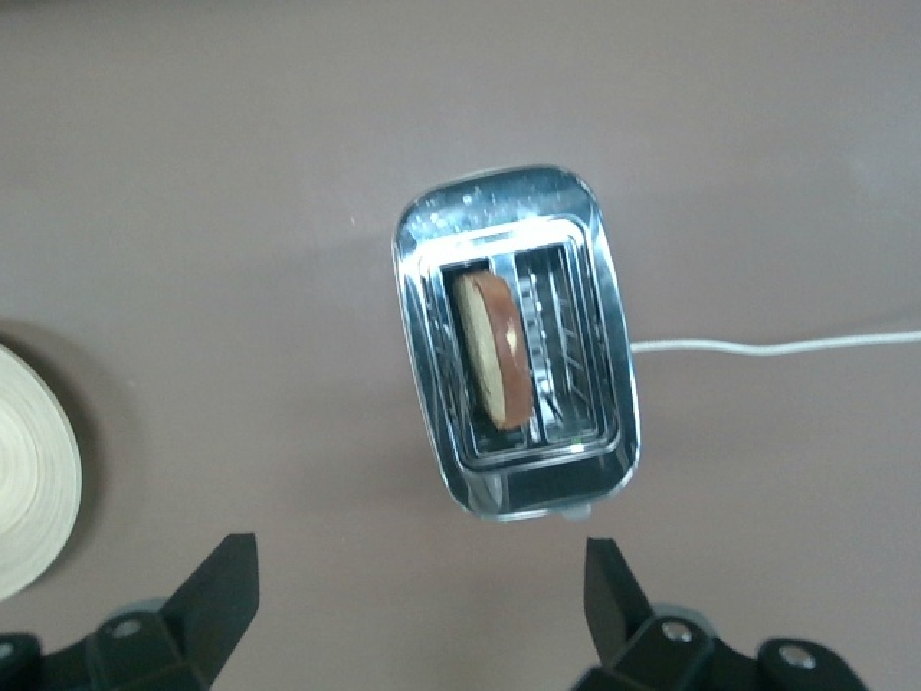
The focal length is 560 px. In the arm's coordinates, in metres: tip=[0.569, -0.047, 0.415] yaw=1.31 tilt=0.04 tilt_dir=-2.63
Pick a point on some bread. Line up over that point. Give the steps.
Bread: pixel (491, 320)
Spot straight below the gripper: (455, 401)
Error right in the image ≈ 0.025 m
Error up in the image ≈ 0.059 m
Image right, in the arm's axes = (cos(yaw), sin(yaw)) = (cos(1.31), sin(1.31)) = (0.258, 0.966)
Image up, in the arm's axes = (-sin(yaw), cos(yaw)) = (-0.966, 0.258)
Move = error right × image right + error up × image up = 0.025 × (0.258, 0.966) + 0.059 × (-0.966, 0.258) = (-0.051, 0.039) m
New position = tip + move = (0.569, -0.047) + (-0.051, 0.039) = (0.518, -0.008) m
Distance to move = √((-0.051)² + 0.039²) = 0.064 m
Lined up to begin with (within 0.02 m)? 0.064 ≥ 0.02, so no
